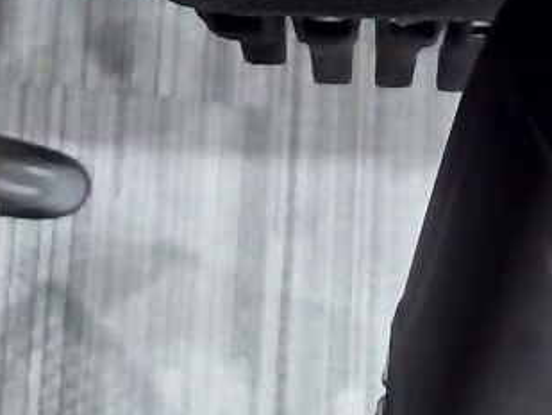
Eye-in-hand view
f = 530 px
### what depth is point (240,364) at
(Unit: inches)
25.9 inches

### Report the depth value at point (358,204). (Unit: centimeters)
67.5 centimeters

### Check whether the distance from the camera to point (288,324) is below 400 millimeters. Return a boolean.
false

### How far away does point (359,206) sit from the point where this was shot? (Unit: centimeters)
67.6 centimeters

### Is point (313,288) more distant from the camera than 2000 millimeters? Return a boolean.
false

